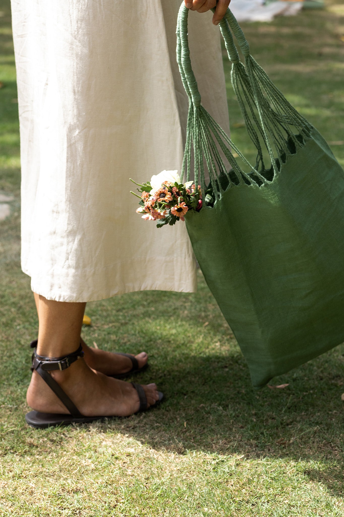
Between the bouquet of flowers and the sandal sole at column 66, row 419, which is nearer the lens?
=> the bouquet of flowers
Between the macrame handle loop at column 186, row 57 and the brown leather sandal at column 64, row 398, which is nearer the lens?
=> the macrame handle loop
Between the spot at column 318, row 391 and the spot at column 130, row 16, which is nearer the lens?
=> the spot at column 130, row 16
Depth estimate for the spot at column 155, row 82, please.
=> 4.9 ft
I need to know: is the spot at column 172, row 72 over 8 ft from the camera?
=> no
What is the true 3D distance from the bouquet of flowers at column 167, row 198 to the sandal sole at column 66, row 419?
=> 1.8 ft
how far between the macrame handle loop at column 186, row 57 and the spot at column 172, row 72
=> 0.4 ft
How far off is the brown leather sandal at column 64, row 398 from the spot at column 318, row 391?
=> 1.7 ft
